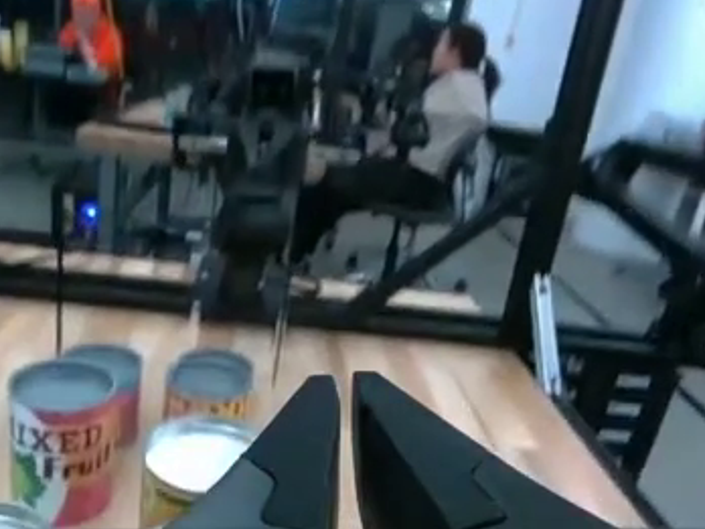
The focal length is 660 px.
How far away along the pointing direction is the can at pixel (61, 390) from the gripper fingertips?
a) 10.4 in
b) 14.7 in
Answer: a)
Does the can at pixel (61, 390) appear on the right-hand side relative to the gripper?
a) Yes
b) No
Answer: b)
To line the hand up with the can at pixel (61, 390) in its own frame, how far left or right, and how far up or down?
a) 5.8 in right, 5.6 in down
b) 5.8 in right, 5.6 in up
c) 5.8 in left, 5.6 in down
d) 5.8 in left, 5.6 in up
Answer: c)
